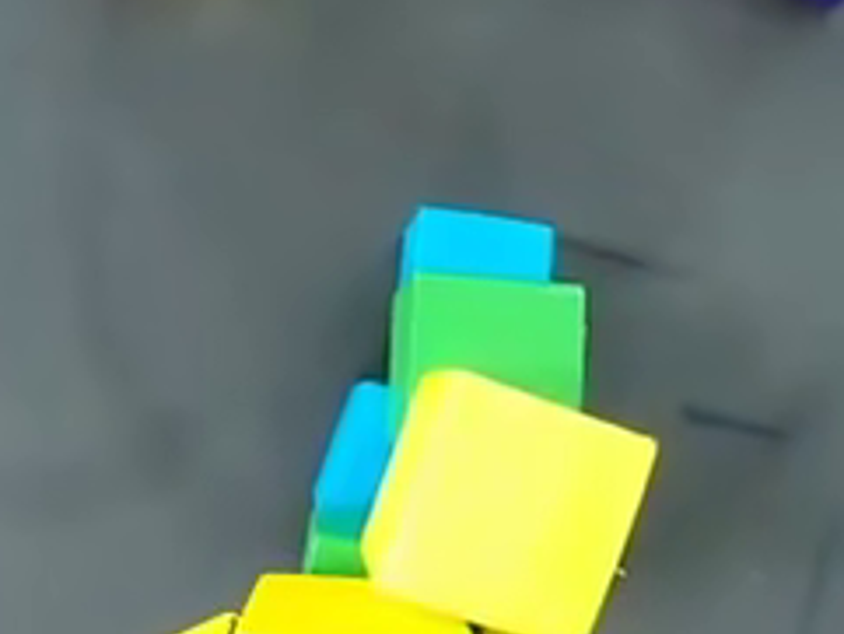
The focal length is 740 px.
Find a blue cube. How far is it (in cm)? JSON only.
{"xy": [450, 239], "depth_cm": 15.2}
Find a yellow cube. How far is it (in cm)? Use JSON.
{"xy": [506, 509], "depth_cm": 9.1}
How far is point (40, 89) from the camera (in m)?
0.18
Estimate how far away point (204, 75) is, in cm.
18.0
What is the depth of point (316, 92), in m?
0.18
